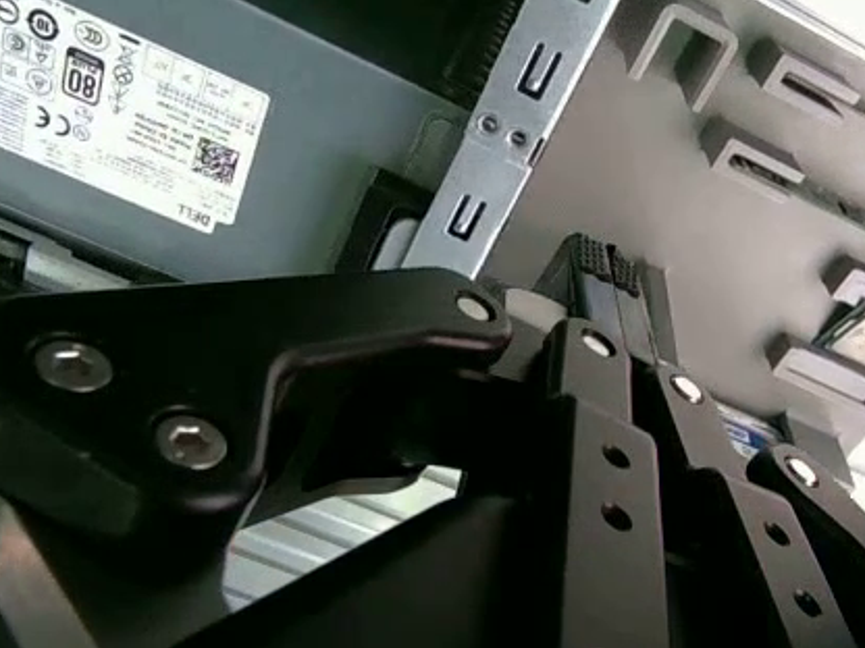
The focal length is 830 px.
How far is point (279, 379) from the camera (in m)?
0.086
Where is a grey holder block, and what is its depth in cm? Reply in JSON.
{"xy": [809, 88], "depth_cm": 31.6}
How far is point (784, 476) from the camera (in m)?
0.117
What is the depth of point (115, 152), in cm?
20.2
